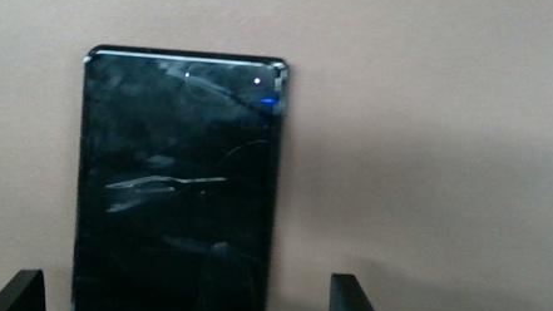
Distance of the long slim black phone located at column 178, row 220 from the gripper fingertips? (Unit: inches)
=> about 0.9 inches
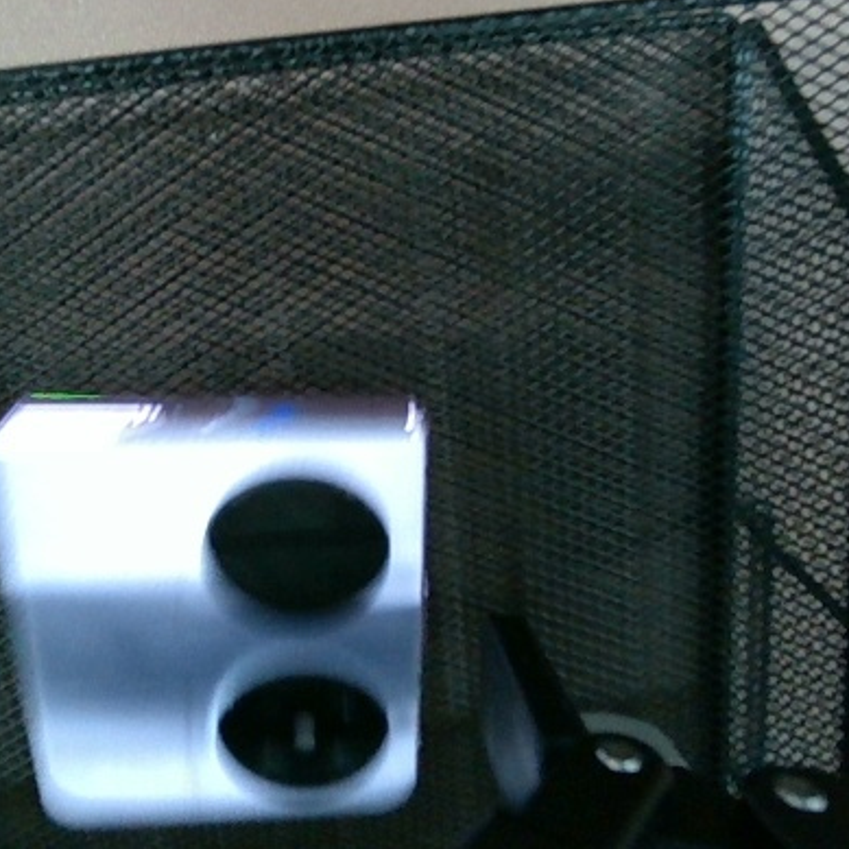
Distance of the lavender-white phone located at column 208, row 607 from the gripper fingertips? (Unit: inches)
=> about 0.7 inches
